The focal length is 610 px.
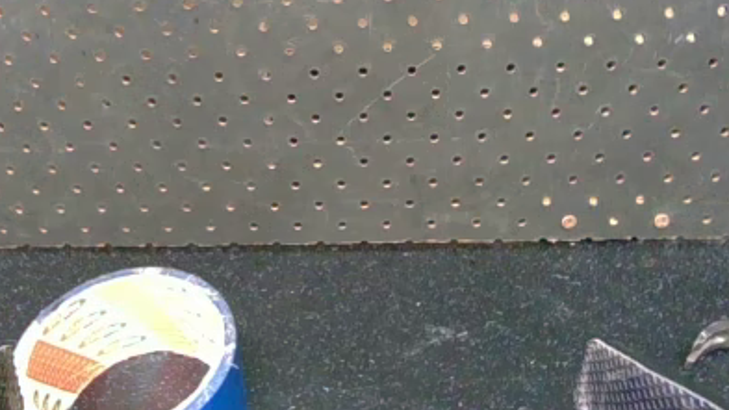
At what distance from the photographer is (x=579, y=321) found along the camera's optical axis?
1.048ft

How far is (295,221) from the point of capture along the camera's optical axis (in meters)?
0.36

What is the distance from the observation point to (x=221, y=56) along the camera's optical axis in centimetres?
31.3

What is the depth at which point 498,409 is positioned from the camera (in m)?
0.28

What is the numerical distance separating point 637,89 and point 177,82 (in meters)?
0.24

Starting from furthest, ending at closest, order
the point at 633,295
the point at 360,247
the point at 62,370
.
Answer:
the point at 360,247
the point at 633,295
the point at 62,370

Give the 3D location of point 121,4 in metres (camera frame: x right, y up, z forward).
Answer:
(-0.127, 0.104, 0.299)

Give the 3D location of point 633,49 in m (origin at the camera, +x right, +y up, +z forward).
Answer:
(0.136, 0.080, 0.321)

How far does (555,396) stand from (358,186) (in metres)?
0.14

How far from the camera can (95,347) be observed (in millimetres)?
271

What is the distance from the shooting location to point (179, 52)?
0.31 m

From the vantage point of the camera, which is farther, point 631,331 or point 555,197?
point 555,197

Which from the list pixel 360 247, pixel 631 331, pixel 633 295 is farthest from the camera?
pixel 360 247

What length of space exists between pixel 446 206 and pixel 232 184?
12.3 centimetres

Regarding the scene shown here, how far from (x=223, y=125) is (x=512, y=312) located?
18.2 centimetres

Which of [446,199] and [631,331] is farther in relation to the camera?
[446,199]

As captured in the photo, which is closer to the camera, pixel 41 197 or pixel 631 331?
pixel 631 331

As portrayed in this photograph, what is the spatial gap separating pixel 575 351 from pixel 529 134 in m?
0.11

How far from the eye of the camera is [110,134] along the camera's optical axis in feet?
1.08

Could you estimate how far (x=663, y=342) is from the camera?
1.014ft

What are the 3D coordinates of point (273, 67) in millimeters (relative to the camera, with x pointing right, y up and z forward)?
(-49, 73, 316)

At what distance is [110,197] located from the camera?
0.35m

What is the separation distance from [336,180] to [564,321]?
0.14 m
